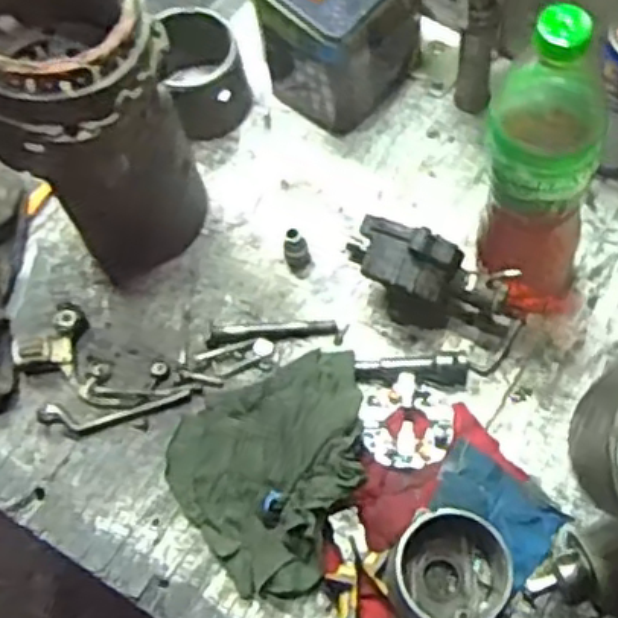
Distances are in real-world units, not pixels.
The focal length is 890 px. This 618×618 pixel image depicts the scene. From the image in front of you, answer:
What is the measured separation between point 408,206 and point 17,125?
1.063 ft

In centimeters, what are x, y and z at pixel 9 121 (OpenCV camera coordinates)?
(-18.3, -11.4, 60.3)

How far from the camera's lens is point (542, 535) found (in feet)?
2.086

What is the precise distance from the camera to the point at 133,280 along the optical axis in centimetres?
78.9

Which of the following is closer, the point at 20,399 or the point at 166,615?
the point at 166,615

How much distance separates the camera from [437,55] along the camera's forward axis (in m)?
0.865

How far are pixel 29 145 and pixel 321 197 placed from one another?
0.259 metres

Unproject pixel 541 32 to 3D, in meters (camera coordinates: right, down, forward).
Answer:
(0.132, -0.153, 0.507)

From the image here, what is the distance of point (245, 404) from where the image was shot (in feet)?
2.286

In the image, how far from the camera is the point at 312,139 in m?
0.841

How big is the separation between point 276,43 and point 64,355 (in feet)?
1.059

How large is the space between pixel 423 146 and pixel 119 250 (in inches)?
11.08

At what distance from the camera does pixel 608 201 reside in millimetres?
773

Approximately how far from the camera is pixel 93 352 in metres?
0.757

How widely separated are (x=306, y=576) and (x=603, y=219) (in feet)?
1.305

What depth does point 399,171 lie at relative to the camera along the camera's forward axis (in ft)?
2.655

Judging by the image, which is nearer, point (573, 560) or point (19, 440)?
point (573, 560)

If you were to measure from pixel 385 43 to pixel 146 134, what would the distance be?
274 millimetres

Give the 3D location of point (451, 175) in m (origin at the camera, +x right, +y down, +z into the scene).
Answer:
(0.130, -0.117, 0.804)

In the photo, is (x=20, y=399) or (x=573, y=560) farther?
(x=20, y=399)

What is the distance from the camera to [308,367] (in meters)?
0.696
